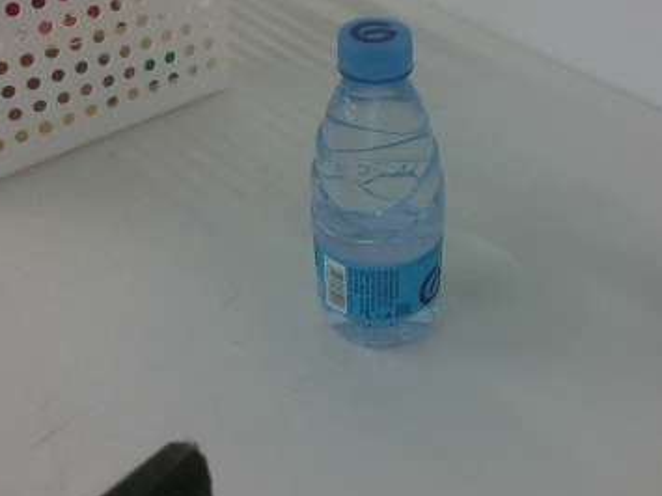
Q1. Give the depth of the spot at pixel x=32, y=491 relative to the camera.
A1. 39.2 centimeters

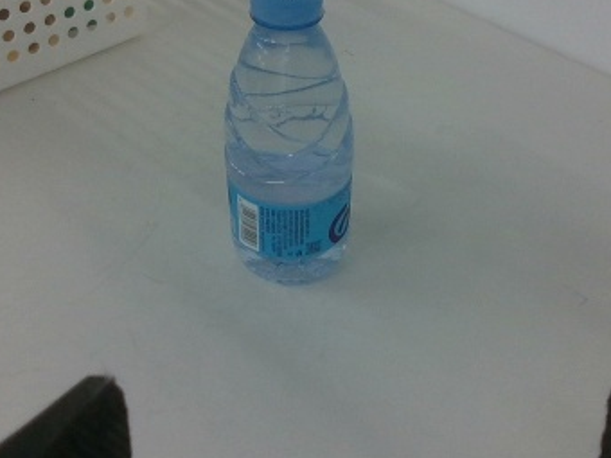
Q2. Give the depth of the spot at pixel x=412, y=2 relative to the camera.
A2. 68.4 centimeters

